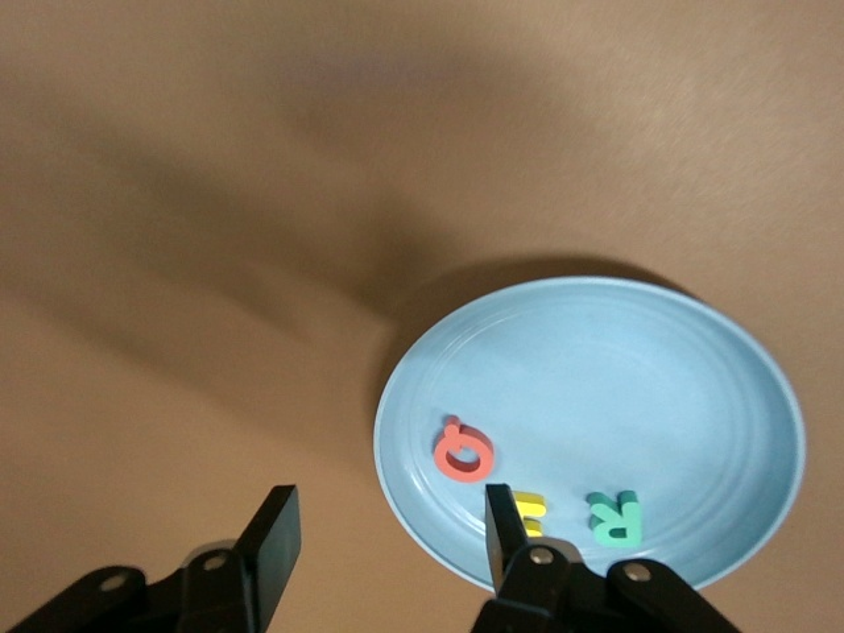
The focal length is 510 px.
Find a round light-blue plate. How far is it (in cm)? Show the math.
Position in the image: (634, 355)
Edges: (373, 431), (803, 431)
Size in the image = 803 − 373 = 430 px
True size ≈ 19.1 cm
Depth = focal length × true size / size in the image = 510 × 19.1 / 430 = 22.7 cm
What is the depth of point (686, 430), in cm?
24.8
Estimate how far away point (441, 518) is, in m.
0.288
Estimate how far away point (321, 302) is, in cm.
25.9
